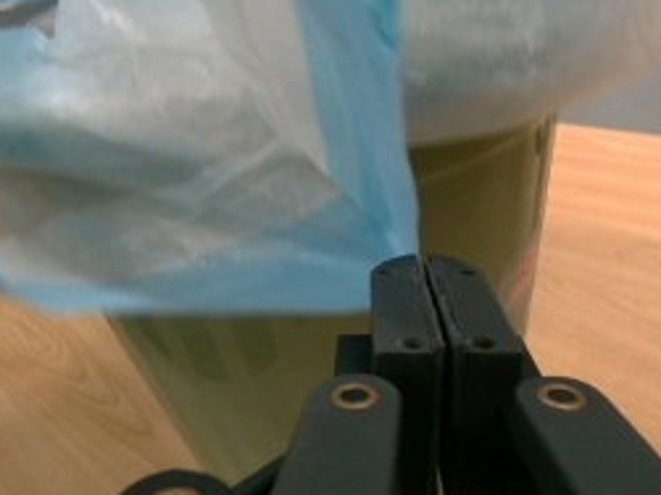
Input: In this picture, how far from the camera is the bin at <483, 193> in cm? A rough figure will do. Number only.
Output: 17
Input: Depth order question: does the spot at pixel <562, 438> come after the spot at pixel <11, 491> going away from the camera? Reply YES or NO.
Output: NO
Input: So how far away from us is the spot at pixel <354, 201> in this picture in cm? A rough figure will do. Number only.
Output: 12
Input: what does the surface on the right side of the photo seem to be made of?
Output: it looks like it's made of wood, or something with a wood finish.
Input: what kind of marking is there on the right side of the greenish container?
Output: there's a small patch of reddish marking on it, too blurry to read.
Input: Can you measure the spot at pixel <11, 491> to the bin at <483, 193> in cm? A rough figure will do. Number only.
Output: 28
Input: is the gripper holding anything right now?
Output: yes, it seems to be pinching the corner of a thin, see-through sheet with a blue edge.
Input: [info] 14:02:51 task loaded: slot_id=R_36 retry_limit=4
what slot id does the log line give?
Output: the slot id is R_36.
